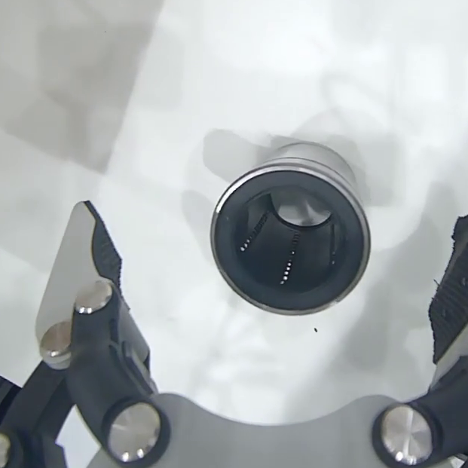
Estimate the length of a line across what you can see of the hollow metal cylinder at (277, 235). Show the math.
Real size: about 5.0 cm
Edges: (214, 255), (362, 209)
Size in pixels = sqrt((362 - 214)^2 + (255 - 209)^2) = 155 px
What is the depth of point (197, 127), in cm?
18.3
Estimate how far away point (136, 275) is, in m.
0.206
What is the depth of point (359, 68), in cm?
16.5
